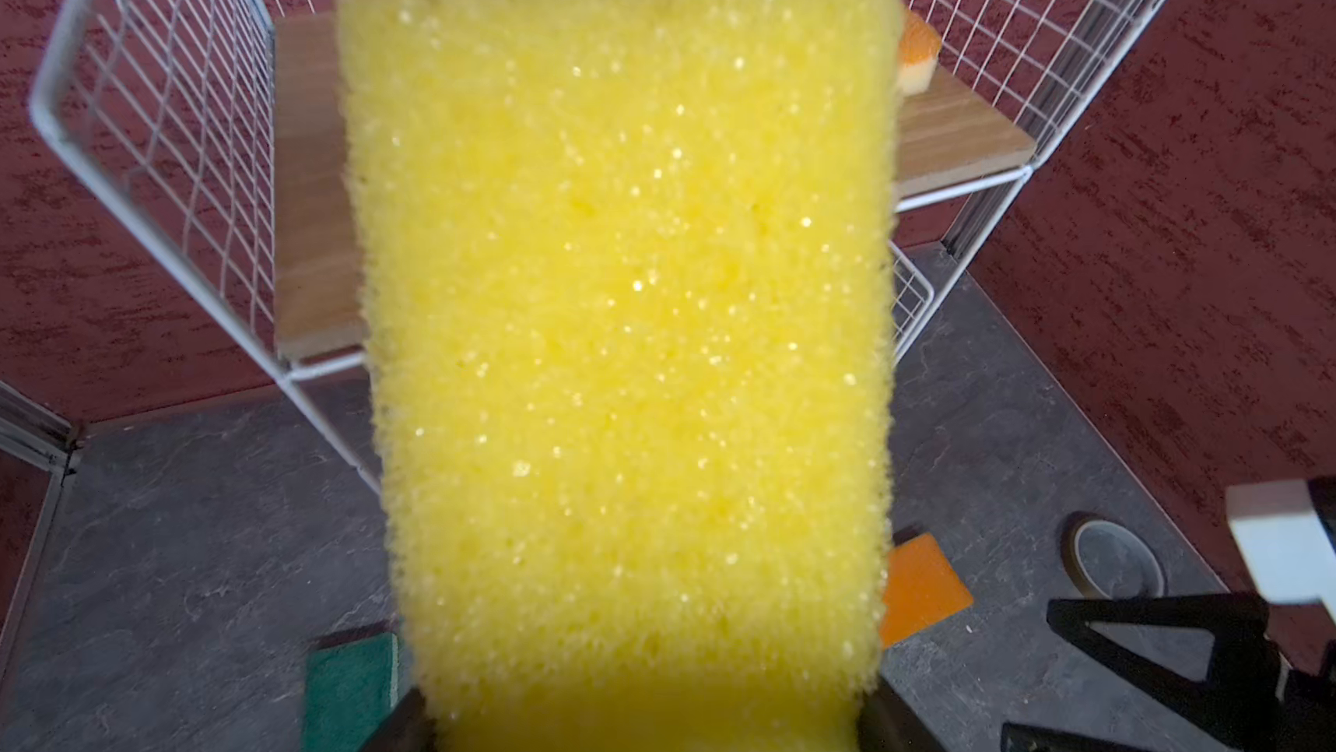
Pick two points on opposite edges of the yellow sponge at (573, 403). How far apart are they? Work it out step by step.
Physical span ≈ 6.4 cm
Endpoints: (373, 422), (893, 374)
Apparent span = √((893 − 373)² + (422 − 374)²) = 522 px
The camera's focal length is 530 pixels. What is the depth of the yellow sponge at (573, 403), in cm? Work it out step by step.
Distance from the camera = focal length × physical span ÷ apparent span = 530 × 6.4 ÷ 522 = 6.5 cm
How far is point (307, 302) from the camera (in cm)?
15.6
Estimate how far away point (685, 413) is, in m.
0.064
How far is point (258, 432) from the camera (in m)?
0.587
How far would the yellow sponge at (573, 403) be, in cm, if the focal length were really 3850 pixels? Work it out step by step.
Distance from the camera = focal length × physical span ÷ apparent span = 3850 × 6.4 ÷ 522 = 47.2 cm
